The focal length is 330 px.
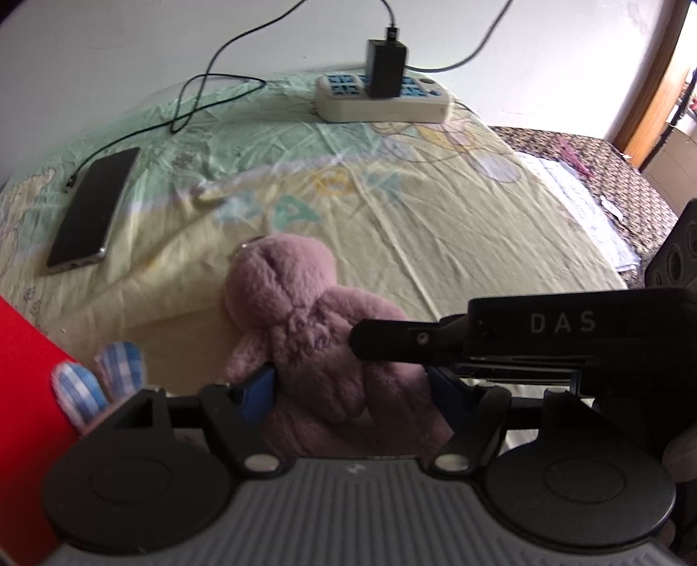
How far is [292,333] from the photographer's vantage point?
0.146 m

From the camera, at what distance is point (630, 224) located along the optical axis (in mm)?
531

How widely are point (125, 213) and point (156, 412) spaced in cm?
24.0

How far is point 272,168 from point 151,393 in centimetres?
24.0

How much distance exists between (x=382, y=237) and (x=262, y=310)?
123 millimetres

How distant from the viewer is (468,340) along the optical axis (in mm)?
90

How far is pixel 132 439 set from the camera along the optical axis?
5.7cm

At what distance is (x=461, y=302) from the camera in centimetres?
21.6

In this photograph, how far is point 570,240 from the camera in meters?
0.268

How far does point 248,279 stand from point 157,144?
0.281m

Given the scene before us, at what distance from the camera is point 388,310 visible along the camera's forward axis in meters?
0.157

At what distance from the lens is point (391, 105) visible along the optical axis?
1.064ft

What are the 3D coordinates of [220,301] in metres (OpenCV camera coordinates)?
(-0.091, 0.007, 0.198)

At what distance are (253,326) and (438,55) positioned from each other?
57.3 centimetres

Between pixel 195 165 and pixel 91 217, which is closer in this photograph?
pixel 91 217

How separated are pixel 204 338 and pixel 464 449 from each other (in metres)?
0.167

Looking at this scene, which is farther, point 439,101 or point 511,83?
point 511,83

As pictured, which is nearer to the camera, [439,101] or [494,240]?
[494,240]

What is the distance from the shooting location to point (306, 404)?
0.130 meters

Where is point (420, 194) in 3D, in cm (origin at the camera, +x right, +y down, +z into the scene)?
(5.3, -8.3, 27.3)

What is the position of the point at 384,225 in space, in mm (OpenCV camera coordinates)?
(20, -50, 248)

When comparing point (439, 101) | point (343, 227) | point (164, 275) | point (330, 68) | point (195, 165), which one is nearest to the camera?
point (164, 275)

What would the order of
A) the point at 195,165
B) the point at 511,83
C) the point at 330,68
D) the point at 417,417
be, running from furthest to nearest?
the point at 511,83
the point at 330,68
the point at 195,165
the point at 417,417
